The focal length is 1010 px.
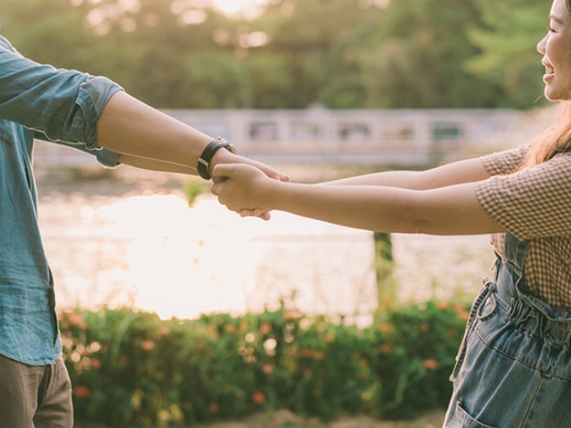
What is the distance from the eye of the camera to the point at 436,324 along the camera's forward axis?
19.1 feet

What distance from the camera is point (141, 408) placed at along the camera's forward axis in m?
5.58

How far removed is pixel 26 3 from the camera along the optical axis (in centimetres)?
4760

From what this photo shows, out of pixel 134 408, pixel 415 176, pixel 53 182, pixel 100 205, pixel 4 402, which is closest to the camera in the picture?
pixel 4 402

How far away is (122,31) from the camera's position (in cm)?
5575

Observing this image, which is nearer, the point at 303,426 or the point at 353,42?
the point at 303,426

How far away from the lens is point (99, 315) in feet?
18.0

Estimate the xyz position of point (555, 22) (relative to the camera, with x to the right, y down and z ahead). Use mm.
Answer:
(527, -374, 2002)

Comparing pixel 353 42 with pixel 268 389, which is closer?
pixel 268 389

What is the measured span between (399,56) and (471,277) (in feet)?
144

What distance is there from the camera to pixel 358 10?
221ft

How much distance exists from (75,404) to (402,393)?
1.83 meters

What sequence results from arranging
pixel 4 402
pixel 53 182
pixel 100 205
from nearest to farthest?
pixel 4 402 < pixel 100 205 < pixel 53 182

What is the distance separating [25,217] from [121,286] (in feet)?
14.6

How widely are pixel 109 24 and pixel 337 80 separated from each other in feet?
46.0

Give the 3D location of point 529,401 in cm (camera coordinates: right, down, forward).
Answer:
(47, 36, 194)

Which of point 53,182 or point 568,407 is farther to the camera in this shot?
point 53,182

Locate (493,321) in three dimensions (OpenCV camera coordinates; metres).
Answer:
(0.42, 0.22, 2.05)

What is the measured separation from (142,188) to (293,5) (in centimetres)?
4181

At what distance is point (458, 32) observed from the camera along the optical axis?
5056cm

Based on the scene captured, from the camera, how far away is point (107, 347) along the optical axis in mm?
5447

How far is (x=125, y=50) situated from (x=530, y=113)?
33613 millimetres

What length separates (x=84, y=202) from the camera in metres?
25.4
